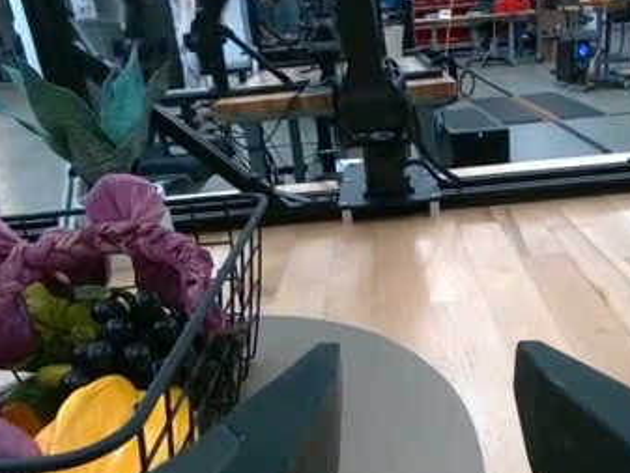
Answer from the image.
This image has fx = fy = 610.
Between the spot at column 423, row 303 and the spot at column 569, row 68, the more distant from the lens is the spot at column 569, row 68.
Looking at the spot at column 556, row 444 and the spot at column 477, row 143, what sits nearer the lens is the spot at column 556, row 444.
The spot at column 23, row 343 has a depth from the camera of 0.33 m.
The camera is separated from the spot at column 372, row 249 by 0.67 m.
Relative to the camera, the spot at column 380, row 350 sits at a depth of 0.46 m.
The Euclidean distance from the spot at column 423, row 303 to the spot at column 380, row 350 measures 0.09 m.
